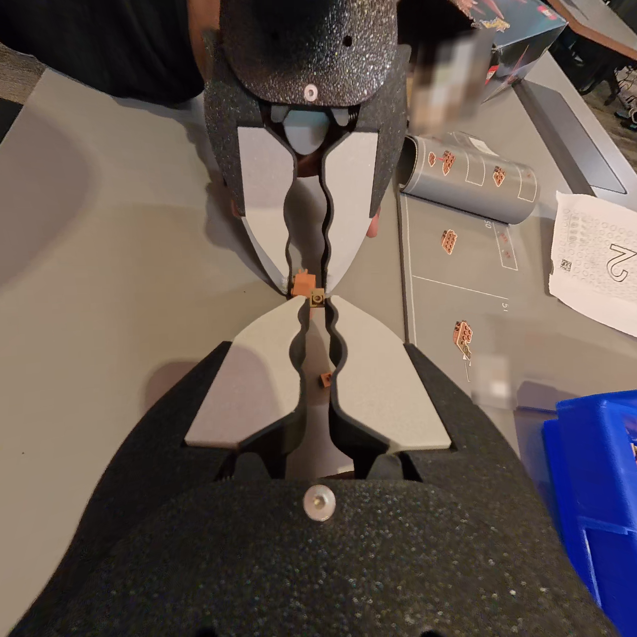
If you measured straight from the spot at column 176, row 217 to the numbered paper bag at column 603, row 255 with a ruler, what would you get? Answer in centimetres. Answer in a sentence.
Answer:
The vector from the spot at column 176, row 217 to the numbered paper bag at column 603, row 255 has a length of 41.7 cm.
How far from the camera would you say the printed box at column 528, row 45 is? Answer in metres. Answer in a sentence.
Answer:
In this image, the depth of the printed box at column 528, row 45 is roughly 0.330 m.
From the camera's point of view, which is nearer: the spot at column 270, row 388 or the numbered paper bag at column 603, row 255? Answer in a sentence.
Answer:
Between the spot at column 270, row 388 and the numbered paper bag at column 603, row 255, the one more in the foreground is the spot at column 270, row 388.
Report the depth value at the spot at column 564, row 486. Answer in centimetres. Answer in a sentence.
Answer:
From the viewpoint of this photo, the spot at column 564, row 486 is 16.8 cm away.
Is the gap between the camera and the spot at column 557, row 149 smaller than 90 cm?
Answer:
Yes.
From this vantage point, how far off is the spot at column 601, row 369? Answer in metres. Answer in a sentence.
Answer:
Seen from the camera, the spot at column 601, row 369 lies at a depth of 0.234 m.
